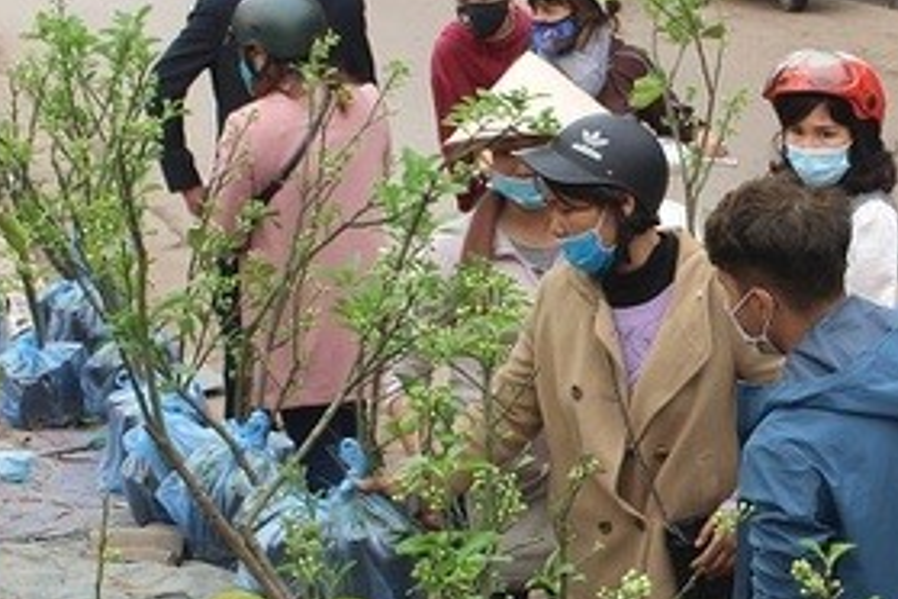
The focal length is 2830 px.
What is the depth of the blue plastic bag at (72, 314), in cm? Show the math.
Endpoints: (36, 323), (104, 323)
Physical size ≈ 21.7 cm
Size in pixels = 104 − 36 = 68 px
Distance = focal length × physical size ÷ size in pixels = 2830 × 21.7 ÷ 68 = 903.1 cm
